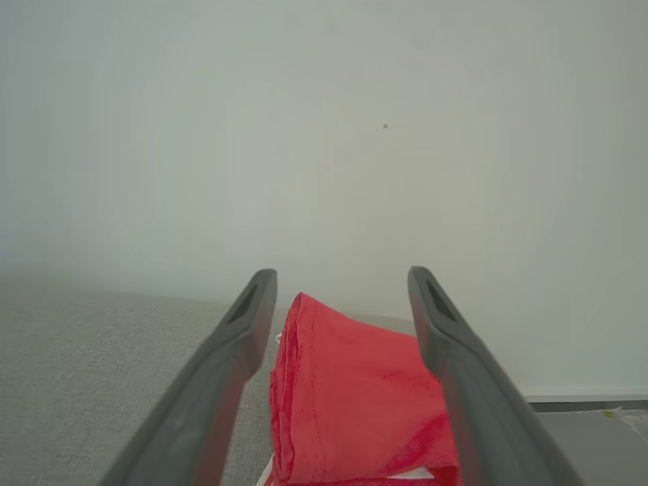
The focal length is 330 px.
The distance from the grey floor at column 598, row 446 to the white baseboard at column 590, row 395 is 5 inches.
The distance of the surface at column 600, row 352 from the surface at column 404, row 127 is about 24 inches.
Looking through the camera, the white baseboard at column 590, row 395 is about 24 inches away.
